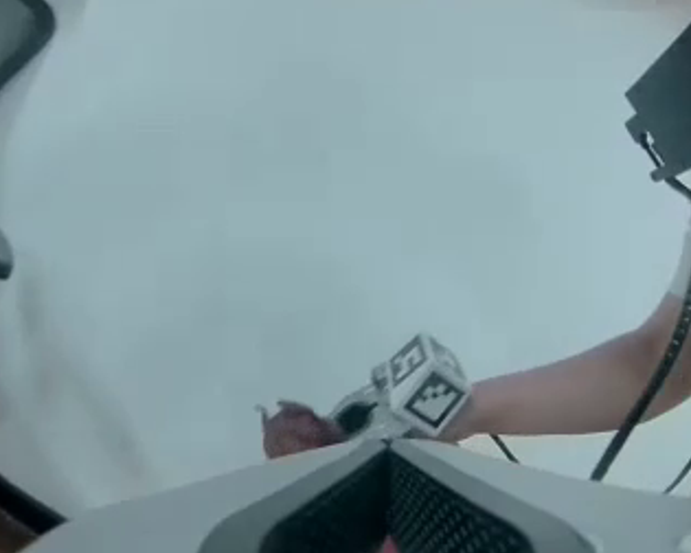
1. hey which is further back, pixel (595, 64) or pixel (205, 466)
pixel (595, 64)
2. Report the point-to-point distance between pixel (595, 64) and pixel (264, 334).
98.7 cm
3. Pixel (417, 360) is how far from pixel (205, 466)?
41.7 cm
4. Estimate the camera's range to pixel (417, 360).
33.1 cm
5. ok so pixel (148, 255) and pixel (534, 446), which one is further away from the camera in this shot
pixel (534, 446)
